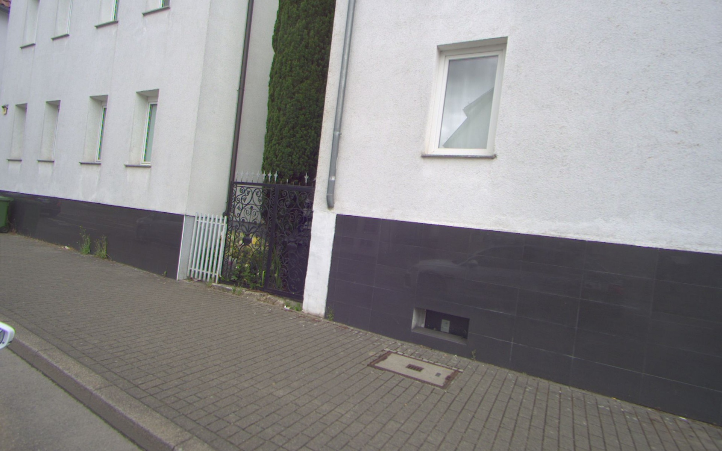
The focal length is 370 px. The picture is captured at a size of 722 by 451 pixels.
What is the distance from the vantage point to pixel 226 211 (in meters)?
7.40

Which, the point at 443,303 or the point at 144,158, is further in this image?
the point at 144,158

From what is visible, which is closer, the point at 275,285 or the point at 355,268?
the point at 355,268

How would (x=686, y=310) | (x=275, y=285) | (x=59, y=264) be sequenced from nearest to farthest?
1. (x=686, y=310)
2. (x=275, y=285)
3. (x=59, y=264)

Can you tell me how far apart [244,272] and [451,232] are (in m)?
3.70

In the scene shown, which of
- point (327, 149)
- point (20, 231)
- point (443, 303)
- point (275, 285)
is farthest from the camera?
point (20, 231)

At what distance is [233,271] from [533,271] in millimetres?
4956

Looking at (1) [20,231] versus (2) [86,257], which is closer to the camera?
(2) [86,257]

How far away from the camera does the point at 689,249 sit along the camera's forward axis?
3.52m

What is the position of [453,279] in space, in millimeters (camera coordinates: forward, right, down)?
(4526, 1106, 508)

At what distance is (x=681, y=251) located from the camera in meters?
3.55

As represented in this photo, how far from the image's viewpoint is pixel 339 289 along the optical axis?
5.26 metres

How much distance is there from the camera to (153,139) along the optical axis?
801 centimetres

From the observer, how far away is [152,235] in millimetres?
7172

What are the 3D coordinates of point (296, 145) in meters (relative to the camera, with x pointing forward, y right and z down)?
(6.27, -1.11, -1.47)

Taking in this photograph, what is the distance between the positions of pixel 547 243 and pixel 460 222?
3.23ft

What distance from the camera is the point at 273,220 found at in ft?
21.1

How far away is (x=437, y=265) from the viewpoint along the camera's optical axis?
4634 mm

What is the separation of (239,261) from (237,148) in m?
2.23

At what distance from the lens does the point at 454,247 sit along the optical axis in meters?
4.51

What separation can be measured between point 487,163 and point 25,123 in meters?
12.1

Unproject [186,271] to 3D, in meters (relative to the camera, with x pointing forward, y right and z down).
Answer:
(6.90, -3.27, 0.64)

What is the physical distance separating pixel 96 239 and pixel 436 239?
7.50 metres
